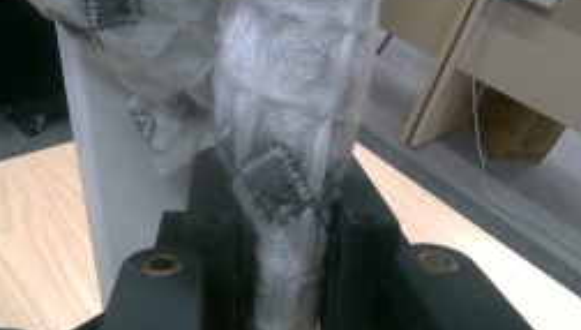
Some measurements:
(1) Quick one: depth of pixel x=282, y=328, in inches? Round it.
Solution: about 3 inches
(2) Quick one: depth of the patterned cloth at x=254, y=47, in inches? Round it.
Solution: about 3 inches
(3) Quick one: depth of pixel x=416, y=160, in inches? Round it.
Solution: about 72 inches
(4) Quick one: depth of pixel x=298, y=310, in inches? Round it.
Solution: about 3 inches
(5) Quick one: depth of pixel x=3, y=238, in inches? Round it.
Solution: about 13 inches
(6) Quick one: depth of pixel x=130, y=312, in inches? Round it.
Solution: about 2 inches
